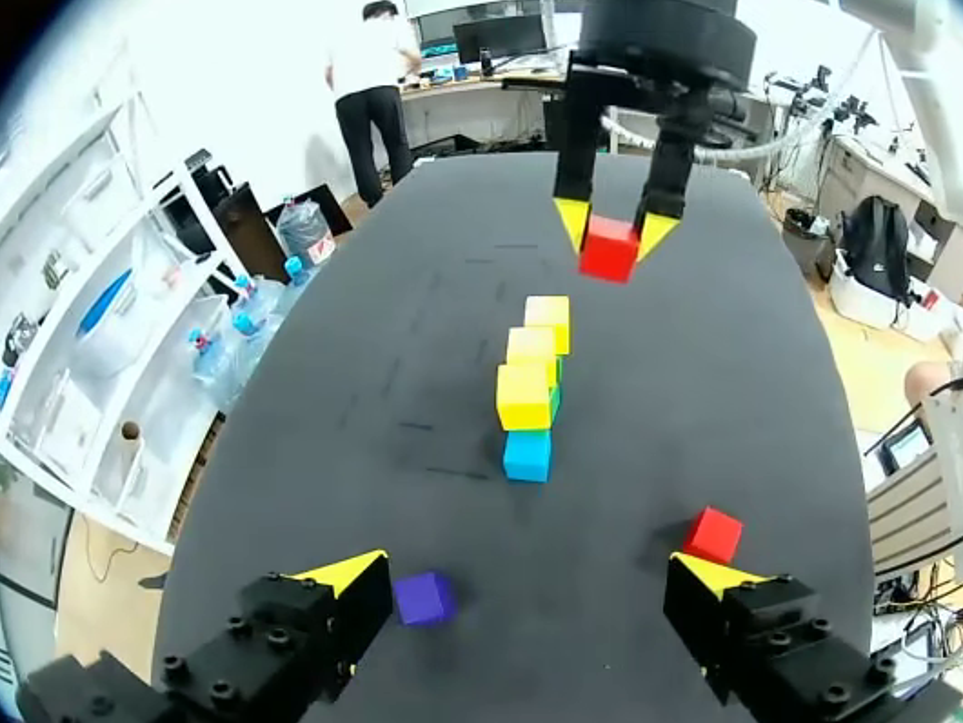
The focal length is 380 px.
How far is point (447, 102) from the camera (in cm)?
230.5
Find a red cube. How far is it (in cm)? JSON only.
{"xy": [713, 542], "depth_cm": 22.2}
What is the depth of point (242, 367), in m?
1.00
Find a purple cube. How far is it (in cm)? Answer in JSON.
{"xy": [422, 593], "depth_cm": 22.4}
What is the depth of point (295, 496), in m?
0.30
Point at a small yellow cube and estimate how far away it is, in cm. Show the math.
Pixel: (531, 342)
Opposite edges: (506, 356), (556, 356)
Apparent size = 556 − 506 = 50 px
Physical size ≈ 3.2 cm
Depth = focal length × physical size ÷ apparent size = 380 × 3.2 ÷ 50 = 24.3 cm
